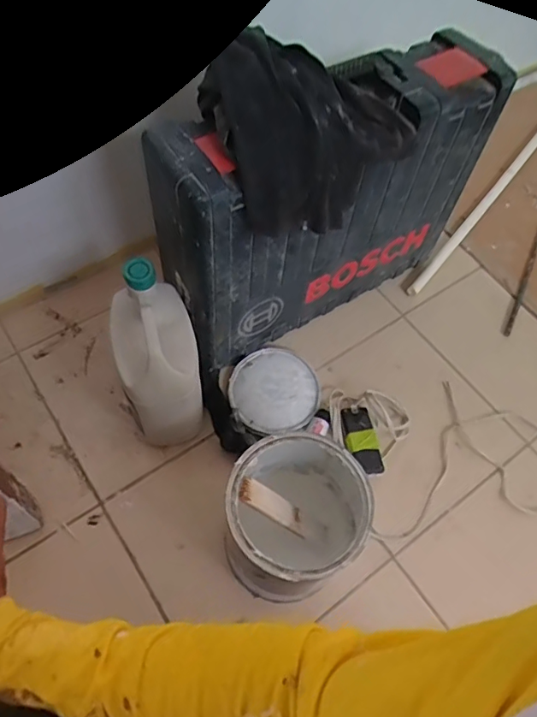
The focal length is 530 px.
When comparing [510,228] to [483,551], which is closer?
[483,551]

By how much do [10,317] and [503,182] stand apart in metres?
1.08

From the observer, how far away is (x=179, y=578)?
2.434 feet

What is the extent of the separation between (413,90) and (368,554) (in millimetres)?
636

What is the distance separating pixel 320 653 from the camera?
1.104ft

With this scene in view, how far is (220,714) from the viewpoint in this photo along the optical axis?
0.34 meters

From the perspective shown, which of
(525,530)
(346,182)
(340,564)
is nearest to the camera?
(340,564)

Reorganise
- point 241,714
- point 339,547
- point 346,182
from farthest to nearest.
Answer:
point 339,547 > point 346,182 > point 241,714

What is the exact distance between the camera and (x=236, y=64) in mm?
564

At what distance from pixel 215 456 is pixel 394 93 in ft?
1.84

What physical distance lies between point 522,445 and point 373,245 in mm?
420

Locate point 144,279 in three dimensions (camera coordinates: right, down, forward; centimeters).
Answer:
(-16.4, -10.5, 70.2)

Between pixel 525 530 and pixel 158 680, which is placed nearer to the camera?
pixel 158 680

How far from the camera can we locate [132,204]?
3.006 ft

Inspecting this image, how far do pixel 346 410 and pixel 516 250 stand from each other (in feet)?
1.85

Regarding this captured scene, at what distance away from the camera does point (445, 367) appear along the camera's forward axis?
0.95m

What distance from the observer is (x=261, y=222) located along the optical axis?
0.61m

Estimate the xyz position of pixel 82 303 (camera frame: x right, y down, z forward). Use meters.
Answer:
(-0.345, -0.102, 0.984)

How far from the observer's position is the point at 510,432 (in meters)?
0.90

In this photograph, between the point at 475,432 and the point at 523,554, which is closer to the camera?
the point at 523,554

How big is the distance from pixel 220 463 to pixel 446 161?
1.847ft

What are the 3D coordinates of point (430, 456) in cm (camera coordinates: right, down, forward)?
(26.2, 15.8, 85.7)

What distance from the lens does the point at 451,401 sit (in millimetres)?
913
